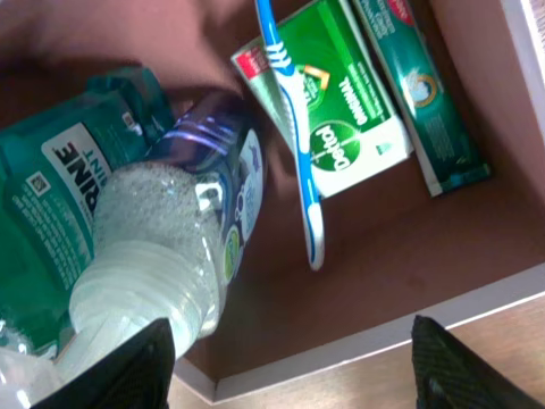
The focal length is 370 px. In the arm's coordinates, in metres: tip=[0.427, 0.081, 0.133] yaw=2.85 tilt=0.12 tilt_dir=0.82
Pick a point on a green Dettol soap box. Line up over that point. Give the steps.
Green Dettol soap box: at (359, 136)
Spot straight below the gripper: (295, 176)
Gap right in the picture: about 0.030 m
Gap up in the picture: about 0.014 m
Picture right, in the arm's axes = (cos(yaw), sin(yaw)) = (cos(2.85), sin(2.85)) = (-0.958, 0.287)
Picture up, in the arm's axes = (-sin(yaw), cos(yaw)) = (-0.287, -0.958)
Move = gap right * picture right + gap up * picture up = 0.030 * (-0.958, 0.287) + 0.014 * (-0.287, -0.958) = (-0.033, -0.005) m
Goal = tip + move = (0.427, 0.081) + (-0.033, -0.005) = (0.394, 0.076) m
Distance to move = sqrt((-0.033)^2 + (-0.005)^2) = 0.033 m
Lined up already (within 0.02 m)? 0.033 >= 0.02, so no
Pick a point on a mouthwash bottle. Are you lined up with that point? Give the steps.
Mouthwash bottle: at (179, 200)
Spot straight below the gripper: (295, 176)
Gap right in the picture: about -0.036 m
Gap up in the picture: about 0.018 m (measured parallel to the ground, though from here the point appears below the landing spot)
Picture right, in the arm's axes = (cos(yaw), sin(yaw)) = (cos(2.85), sin(2.85)) = (-0.958, 0.287)
Picture up, in the arm's axes = (-sin(yaw), cos(yaw)) = (-0.287, -0.958)
Move = gap right * picture right + gap up * picture up = -0.036 * (-0.958, 0.287) + 0.018 * (-0.287, -0.958) = (0.029, -0.028) m
Goal = tip + move = (0.427, 0.081) + (0.029, -0.028) = (0.456, 0.053) m
Distance to move = sqrt(0.029^2 + (-0.028)^2) = 0.040 m
Lined up (within 0.02 m)? 0.040 >= 0.02, so no
